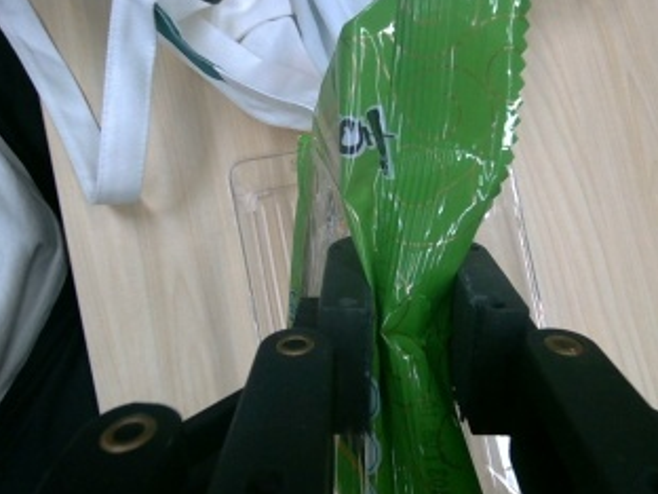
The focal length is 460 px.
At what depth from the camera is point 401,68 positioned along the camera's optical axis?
0.263 ft

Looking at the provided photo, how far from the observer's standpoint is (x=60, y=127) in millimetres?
310

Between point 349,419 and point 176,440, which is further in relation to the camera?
point 349,419

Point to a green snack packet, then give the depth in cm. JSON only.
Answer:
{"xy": [418, 163], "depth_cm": 8.2}

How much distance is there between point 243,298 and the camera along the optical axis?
31.5cm

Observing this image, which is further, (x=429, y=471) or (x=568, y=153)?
(x=568, y=153)

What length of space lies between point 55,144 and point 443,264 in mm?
319

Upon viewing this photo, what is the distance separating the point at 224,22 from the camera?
0.318 metres

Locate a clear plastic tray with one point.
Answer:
[260,216]

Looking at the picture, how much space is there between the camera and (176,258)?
315mm

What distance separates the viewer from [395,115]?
81mm

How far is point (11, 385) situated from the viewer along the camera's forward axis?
37.1cm

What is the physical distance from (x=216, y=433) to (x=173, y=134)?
0.951 ft

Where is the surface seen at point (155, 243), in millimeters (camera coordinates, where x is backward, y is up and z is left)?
(-316, 2, 115)

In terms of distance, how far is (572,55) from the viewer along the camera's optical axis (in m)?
0.341

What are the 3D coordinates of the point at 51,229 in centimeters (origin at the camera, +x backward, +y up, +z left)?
(-36.5, 1.4, 21.1)

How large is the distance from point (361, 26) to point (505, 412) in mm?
73

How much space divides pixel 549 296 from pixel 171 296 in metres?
0.265

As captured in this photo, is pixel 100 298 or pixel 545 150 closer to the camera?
pixel 100 298
